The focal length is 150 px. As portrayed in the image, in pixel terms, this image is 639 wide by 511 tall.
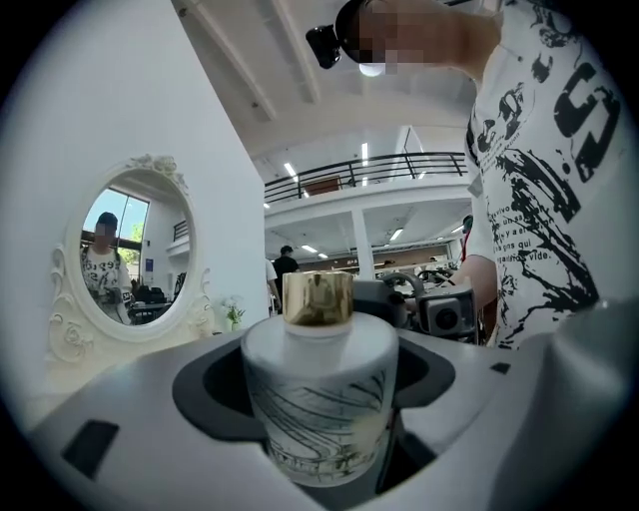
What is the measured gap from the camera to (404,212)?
10.795 feet

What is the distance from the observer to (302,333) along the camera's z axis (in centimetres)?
7.1

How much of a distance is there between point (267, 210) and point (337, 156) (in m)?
2.947

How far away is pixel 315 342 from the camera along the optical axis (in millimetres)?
68

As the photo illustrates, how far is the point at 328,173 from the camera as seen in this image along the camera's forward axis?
3.414 m

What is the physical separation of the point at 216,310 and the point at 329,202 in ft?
9.604

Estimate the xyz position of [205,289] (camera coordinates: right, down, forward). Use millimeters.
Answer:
(-518, 159, 579)

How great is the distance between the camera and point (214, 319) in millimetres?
588

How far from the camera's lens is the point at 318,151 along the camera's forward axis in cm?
410.8

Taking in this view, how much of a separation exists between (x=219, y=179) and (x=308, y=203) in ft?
8.272

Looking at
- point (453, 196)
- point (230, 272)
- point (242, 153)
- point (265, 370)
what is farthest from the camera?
point (453, 196)

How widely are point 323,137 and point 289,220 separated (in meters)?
2.695

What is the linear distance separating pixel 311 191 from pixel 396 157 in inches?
91.98

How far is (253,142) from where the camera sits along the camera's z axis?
370.3cm

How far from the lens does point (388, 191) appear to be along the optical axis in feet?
9.299

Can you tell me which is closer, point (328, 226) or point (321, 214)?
point (321, 214)

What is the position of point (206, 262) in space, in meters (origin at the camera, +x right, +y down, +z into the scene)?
(-0.528, 0.037, 0.606)

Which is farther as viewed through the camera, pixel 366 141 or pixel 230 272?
pixel 366 141

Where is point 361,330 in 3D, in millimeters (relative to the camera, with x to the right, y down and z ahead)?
(24, 43, 77)

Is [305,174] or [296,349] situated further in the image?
[305,174]

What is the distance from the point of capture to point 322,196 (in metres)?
3.077

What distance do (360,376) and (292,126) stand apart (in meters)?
5.099

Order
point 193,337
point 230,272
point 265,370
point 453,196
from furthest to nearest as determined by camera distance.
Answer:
point 453,196 > point 230,272 > point 193,337 > point 265,370
